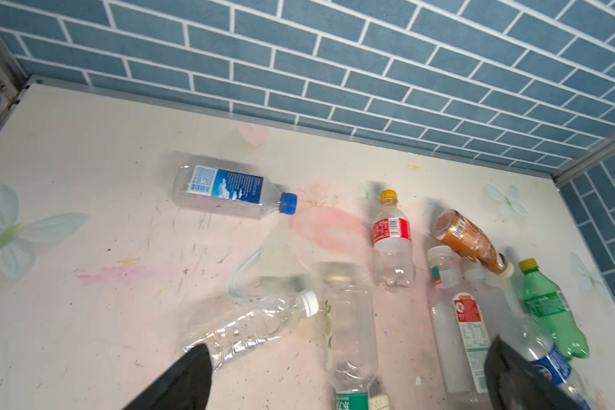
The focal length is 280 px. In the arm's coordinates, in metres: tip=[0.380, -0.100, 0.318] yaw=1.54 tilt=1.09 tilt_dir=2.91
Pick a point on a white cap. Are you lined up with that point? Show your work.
White cap: at (308, 298)
Going straight down, the gripper lands at: (252, 382)
Error right in the image ≈ 0.052 m
Error up in the image ≈ 0.085 m
Image right, in the arm's axes = (cos(yaw), sin(yaw)) = (cos(1.54), sin(1.54)) = (0.031, 1.000)
Image up, in the arm's axes = (-sin(yaw), cos(yaw)) = (-1.000, 0.031)
Move = error right * image right + error up * image up = 0.052 * (0.031, 1.000) + 0.085 * (-1.000, 0.031) = (-0.083, 0.055) m
Target = tip + move = (0.380, -0.100) + (-0.083, 0.055) = (0.297, -0.045) m
Length of the move = sqrt((-0.083)^2 + 0.055^2) = 0.100 m
Lined up (within 0.02 m)? 0.100 >= 0.02, so no
